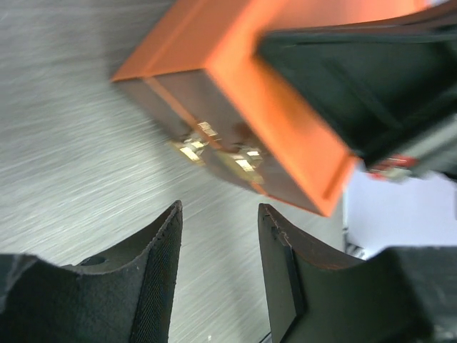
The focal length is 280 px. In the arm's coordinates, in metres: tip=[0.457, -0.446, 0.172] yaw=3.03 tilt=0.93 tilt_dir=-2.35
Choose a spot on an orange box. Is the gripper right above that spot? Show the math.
Orange box: at (203, 80)
Spot straight below the gripper: (121, 168)
Gap right in the picture: about 0.000 m
Gap up in the picture: about 0.066 m
Picture right, in the arm's axes = (cos(yaw), sin(yaw)) = (cos(3.03), sin(3.03)) = (-0.994, 0.111)
Picture up, in the arm's axes = (-sin(yaw), cos(yaw)) = (-0.111, -0.994)
Move = gap right * picture right + gap up * picture up = 0.000 * (-0.994, 0.111) + 0.066 * (-0.111, -0.994) = (-0.007, -0.066) m
Target = tip + move = (0.457, -0.446) + (-0.007, -0.066) = (0.450, -0.512) m
Distance to move = sqrt((-0.007)^2 + (-0.066)^2) = 0.066 m
Lined up (within 0.02 m)? 0.066 >= 0.02, so no
